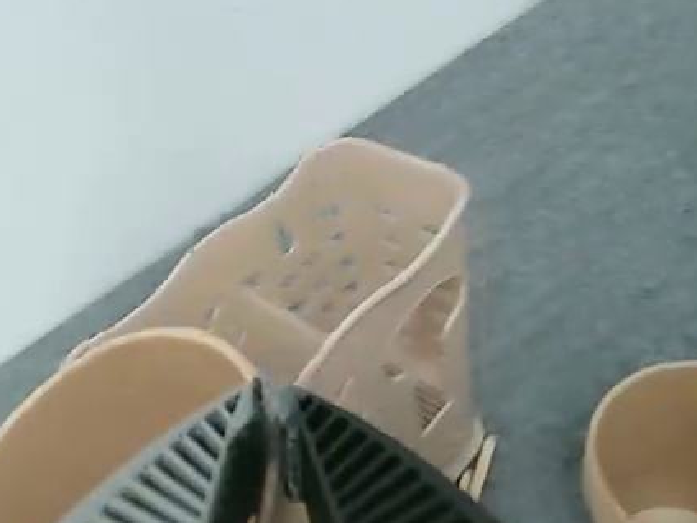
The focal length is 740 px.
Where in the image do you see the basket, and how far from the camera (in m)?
[359,272], 0.328 m

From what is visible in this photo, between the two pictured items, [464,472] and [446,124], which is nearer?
[464,472]

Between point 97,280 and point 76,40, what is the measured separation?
0.529 feet

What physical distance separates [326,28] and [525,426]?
0.317 m

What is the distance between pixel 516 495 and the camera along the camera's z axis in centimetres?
34.8

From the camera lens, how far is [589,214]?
470 millimetres

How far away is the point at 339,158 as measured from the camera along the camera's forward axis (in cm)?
29.7

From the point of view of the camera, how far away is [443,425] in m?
0.329

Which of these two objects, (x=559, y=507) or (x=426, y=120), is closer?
(x=559, y=507)

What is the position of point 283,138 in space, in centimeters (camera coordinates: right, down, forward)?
(-4.9, -9.2, 55.9)

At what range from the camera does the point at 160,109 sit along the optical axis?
0.480 meters

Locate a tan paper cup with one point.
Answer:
[71, 453]

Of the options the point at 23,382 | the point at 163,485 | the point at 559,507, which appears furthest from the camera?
the point at 23,382

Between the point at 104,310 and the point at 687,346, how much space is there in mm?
359

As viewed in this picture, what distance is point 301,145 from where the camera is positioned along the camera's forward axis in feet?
1.878

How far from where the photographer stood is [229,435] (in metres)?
0.111

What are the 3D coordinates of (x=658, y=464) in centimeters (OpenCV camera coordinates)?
(12.0, 7.9, 29.2)

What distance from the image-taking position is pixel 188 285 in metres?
0.271

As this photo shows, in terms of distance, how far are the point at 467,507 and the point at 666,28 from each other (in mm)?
593
